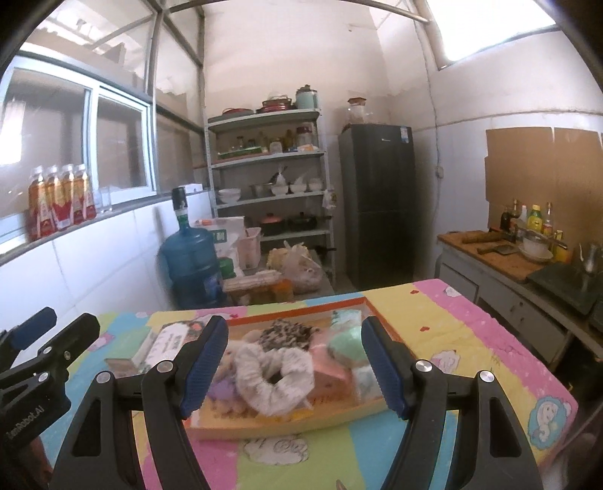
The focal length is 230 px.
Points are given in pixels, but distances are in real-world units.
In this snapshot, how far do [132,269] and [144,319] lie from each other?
1.240 feet

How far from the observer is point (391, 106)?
78.10 inches

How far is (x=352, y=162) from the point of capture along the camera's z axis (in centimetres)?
171.6

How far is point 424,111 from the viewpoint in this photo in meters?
1.508

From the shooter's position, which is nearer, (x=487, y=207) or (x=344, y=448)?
(x=344, y=448)

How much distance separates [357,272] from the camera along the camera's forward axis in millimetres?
2007

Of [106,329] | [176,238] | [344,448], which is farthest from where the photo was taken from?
[176,238]

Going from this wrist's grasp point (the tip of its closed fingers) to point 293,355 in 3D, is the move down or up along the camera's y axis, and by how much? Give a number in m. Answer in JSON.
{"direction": "down", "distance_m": 0.074}

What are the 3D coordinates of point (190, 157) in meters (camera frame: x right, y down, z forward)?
(-0.942, -0.897, 1.782)

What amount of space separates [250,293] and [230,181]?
146.6 cm

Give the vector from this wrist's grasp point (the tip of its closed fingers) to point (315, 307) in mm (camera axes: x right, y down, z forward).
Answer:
(34, 54, 290)

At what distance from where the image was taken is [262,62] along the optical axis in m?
1.756

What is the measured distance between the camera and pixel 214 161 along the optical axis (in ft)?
5.740

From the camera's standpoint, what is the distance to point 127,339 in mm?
291

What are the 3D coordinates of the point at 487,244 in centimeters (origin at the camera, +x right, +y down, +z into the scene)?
(88.8, -6.2, 81.2)

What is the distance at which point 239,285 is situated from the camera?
103.8 centimetres

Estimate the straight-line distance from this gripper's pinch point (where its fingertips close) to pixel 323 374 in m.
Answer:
0.147

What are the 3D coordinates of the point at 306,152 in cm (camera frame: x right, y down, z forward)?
(8.4, -88.7, 182.1)

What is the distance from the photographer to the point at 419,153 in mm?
1792

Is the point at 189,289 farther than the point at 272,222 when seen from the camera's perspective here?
No

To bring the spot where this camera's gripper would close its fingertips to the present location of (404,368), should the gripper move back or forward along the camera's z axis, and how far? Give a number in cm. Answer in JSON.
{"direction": "back", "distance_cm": 5.6}

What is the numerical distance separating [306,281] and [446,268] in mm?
738

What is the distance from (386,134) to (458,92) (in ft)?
2.388

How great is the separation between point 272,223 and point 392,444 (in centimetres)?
192.4

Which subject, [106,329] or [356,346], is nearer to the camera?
[356,346]

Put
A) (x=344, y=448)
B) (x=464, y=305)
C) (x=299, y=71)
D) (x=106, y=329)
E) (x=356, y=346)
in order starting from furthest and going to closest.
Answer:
(x=299, y=71)
(x=106, y=329)
(x=464, y=305)
(x=356, y=346)
(x=344, y=448)

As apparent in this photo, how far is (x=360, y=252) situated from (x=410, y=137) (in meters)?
1.075
